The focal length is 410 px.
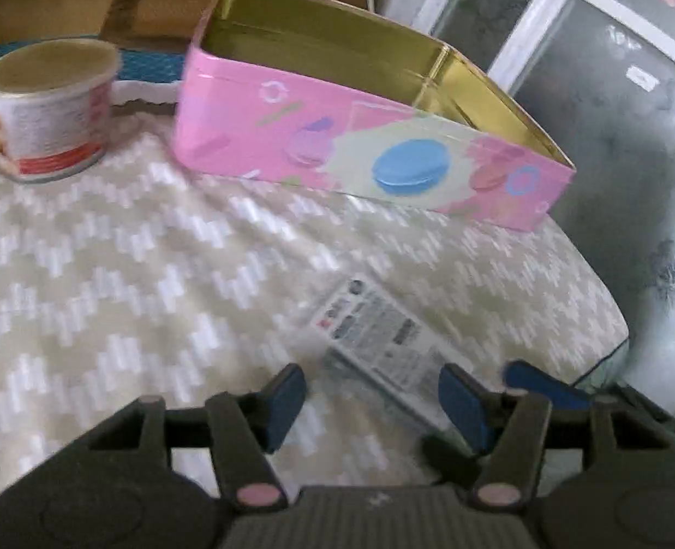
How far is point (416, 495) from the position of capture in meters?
0.057

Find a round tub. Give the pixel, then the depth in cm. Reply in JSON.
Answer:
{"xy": [49, 122], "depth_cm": 15.1}

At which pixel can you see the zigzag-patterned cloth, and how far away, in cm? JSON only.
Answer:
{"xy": [123, 275], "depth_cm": 15.4}

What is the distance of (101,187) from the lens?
179 millimetres

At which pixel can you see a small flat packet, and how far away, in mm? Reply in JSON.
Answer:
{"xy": [380, 335], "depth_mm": 186}

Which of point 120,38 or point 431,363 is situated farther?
point 120,38

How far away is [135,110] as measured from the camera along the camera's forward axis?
233 mm

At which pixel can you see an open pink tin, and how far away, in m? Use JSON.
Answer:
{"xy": [369, 143], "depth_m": 0.222}

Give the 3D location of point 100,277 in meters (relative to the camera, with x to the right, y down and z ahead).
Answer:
(-0.100, 0.001, 0.148)

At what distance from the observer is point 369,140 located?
0.722ft

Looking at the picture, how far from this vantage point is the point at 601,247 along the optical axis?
0.410 m

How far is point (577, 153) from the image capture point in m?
0.411

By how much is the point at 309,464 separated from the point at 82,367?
0.296ft

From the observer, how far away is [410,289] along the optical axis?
0.698 ft

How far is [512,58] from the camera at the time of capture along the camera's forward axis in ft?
1.407

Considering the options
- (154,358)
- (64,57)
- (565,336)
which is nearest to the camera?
(154,358)

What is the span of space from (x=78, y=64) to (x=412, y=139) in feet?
0.647

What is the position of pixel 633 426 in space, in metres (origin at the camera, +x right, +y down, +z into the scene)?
(0.066, 0.035, 0.068)

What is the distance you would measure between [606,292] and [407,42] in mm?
384

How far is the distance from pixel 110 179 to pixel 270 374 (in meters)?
0.132

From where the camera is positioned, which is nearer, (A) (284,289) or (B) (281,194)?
(A) (284,289)
